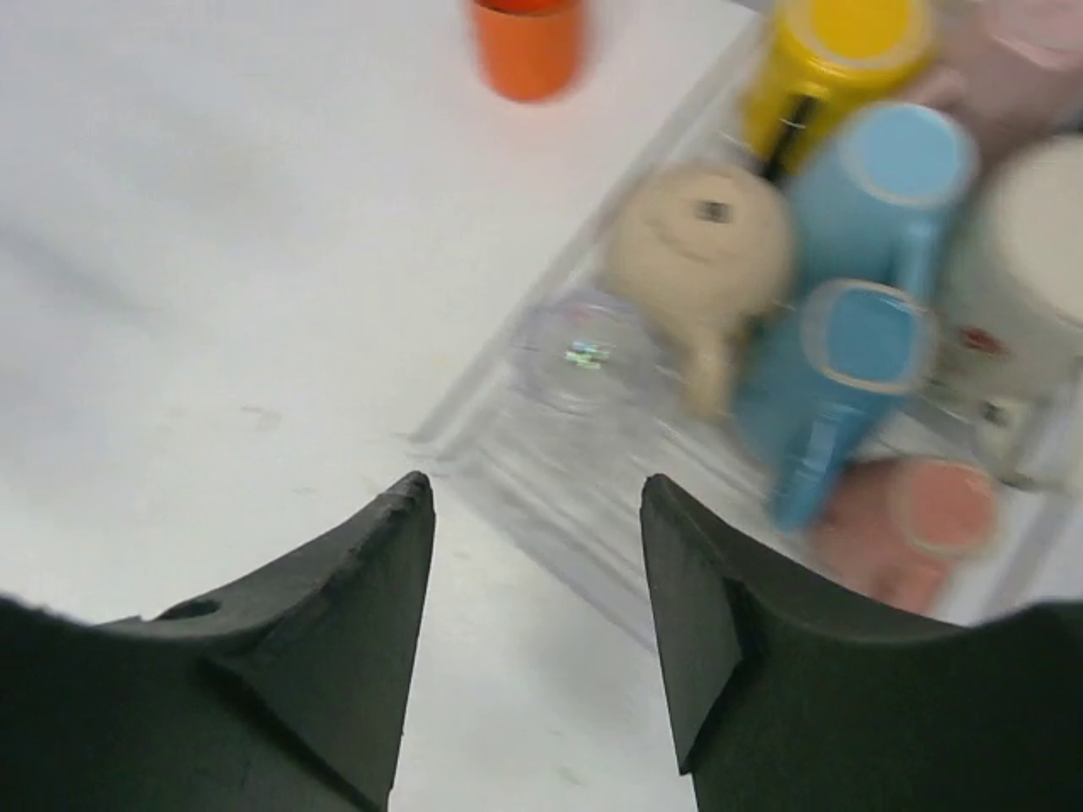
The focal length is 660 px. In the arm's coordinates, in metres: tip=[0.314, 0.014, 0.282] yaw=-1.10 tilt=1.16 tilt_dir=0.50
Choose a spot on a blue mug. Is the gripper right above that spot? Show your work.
Blue mug: at (843, 359)
Spot straight below the gripper: (569, 559)
Gap right in the picture ≈ 0.120 m
Gap up in the picture ≈ 0.072 m
Picture right, in the arm's axes = (cos(yaw), sin(yaw)) = (cos(-1.10), sin(-1.10)) = (0.454, -0.891)
Picture up, in the arm's axes = (-sin(yaw), cos(yaw)) = (0.891, 0.454)
Move = gap right × picture right + gap up × picture up = 0.120 × (0.454, -0.891) + 0.072 × (0.891, 0.454) = (0.119, -0.074) m
Goal = tip + move = (0.314, 0.014) + (0.119, -0.074) = (0.433, -0.060) m
Distance to move = √(0.119² + (-0.074)²) = 0.140 m
Lined up (within 0.02 m)? 0.140 ≥ 0.02, so no
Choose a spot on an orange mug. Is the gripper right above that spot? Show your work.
Orange mug: at (532, 41)
Spot straight below the gripper: (569, 559)
Gap right in the picture ≈ -0.020 m
Gap up in the picture ≈ 0.332 m
Picture right, in the arm's axes = (cos(yaw), sin(yaw)) = (cos(-1.10), sin(-1.10)) = (0.454, -0.891)
Picture up, in the arm's axes = (-sin(yaw), cos(yaw)) = (0.891, 0.454)
Move = gap right × picture right + gap up × picture up = -0.020 × (0.454, -0.891) + 0.332 × (0.891, 0.454) = (0.287, 0.169) m
Goal = tip + move = (0.314, 0.014) + (0.287, 0.169) = (0.601, 0.183) m
Distance to move = √(0.287² + 0.169²) = 0.333 m
Lined up (within 0.02 m)? 0.333 ≥ 0.02, so no
